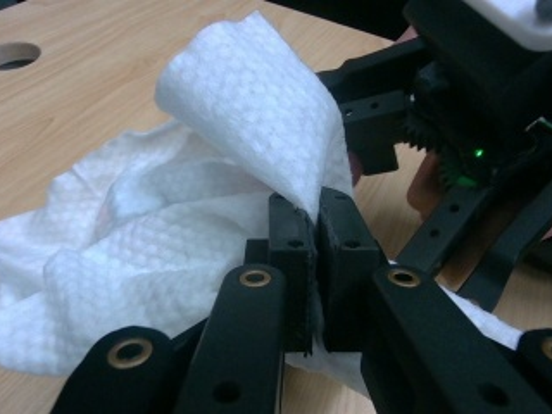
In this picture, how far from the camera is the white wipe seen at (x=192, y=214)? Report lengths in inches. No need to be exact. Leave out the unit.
5
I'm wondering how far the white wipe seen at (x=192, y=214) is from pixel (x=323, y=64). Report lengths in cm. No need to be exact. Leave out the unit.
28
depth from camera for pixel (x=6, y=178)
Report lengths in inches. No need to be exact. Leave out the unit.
9
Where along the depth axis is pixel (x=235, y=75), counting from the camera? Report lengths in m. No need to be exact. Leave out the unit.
0.10
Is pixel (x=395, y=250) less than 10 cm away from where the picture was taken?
no
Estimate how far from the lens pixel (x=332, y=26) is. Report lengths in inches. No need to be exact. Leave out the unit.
16
